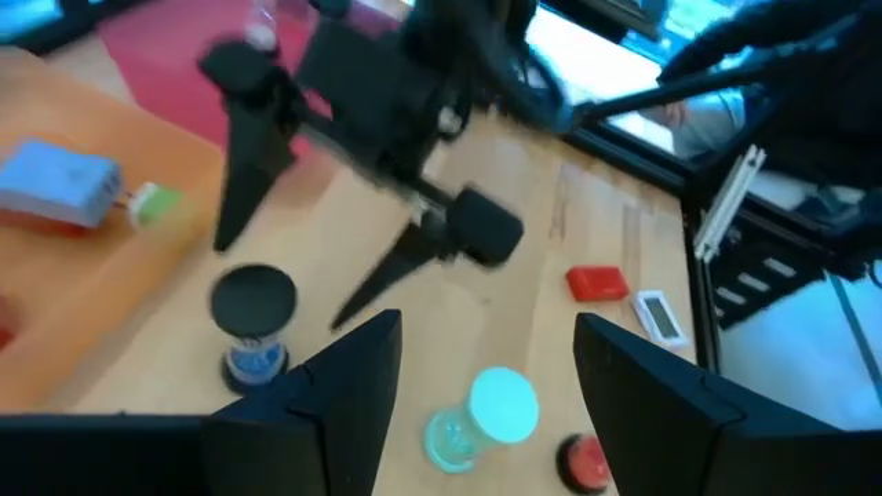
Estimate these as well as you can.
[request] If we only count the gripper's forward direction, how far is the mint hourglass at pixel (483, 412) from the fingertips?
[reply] 4.4 inches
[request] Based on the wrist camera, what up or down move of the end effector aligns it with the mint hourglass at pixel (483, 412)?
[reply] 4.6 inches down
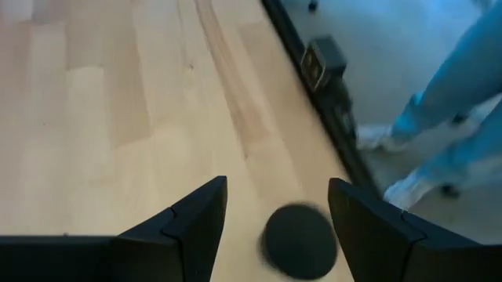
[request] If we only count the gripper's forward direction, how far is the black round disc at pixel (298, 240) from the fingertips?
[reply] 1.1 inches
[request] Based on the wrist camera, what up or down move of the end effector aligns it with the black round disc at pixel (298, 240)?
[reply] 2.0 inches down
